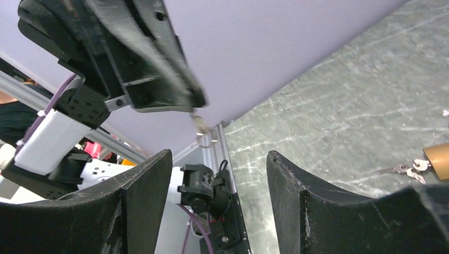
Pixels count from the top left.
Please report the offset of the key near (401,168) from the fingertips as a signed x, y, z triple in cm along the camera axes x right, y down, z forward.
[29.9, 5.3, 23.7]

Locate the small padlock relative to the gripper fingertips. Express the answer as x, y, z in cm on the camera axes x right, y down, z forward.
[33.2, 2.2, 20.7]

